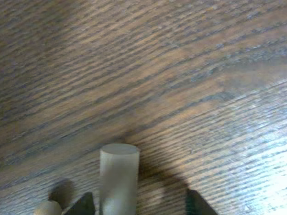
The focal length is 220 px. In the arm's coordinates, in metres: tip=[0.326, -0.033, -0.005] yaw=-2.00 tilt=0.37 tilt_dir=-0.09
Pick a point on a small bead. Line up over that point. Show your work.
Small bead: pixel (47, 213)
Where the gripper would land: (133, 204)
Error right in the image ≈ -0.038 m
Error up in the image ≈ -0.005 m
Image right, in the arm's axes = (cos(yaw), sin(yaw)) = (cos(-2.00), sin(-2.00)) = (-0.416, -0.909)
Image up, in the arm's axes = (-sin(yaw), cos(yaw)) = (0.909, -0.416)
Move = error right × image right + error up × image up = -0.038 × (-0.416, -0.909) + (-0.005) × (0.909, -0.416) = (0.011, 0.037) m
Goal = tip + move = (0.326, -0.033) + (0.011, 0.037) = (0.337, 0.004) m
Distance to move = √(0.011² + 0.037²) = 0.039 m
Lined up already (within 0.02 m)? 0.039 ≥ 0.02, so no
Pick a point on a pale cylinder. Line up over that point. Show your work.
Pale cylinder: pixel (119, 192)
Where the gripper would land: (133, 204)
Error right in the image ≈ -0.004 m
Error up in the image ≈ 0.009 m
Image right, in the arm's axes = (cos(yaw), sin(yaw)) = (cos(-2.00), sin(-2.00)) = (-0.416, -0.909)
Image up, in the arm's axes = (-sin(yaw), cos(yaw)) = (0.909, -0.416)
Move = error right × image right + error up × image up = -0.004 × (-0.416, -0.909) + 0.009 × (0.909, -0.416) = (0.010, 0.000) m
Goal = tip + move = (0.326, -0.033) + (0.010, 0.000) = (0.336, -0.033) m
Distance to move = √(0.010² + 0.000²) = 0.010 m
Lined up already (within 0.02 m)? 0.010 < 0.02, so yes
